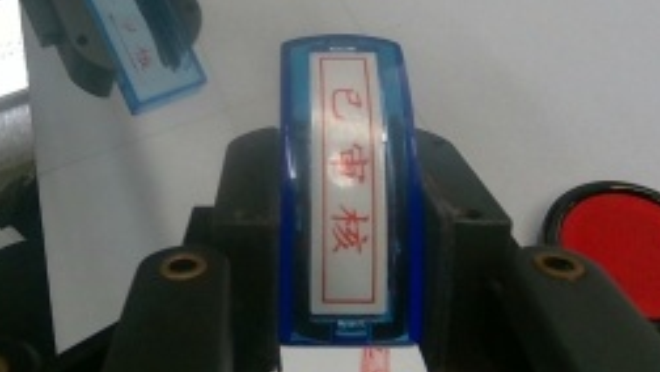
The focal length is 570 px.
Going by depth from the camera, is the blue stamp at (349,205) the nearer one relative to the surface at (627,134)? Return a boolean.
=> true
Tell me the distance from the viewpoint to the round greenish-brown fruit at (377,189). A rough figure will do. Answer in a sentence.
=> The camera can't see the round greenish-brown fruit from here.
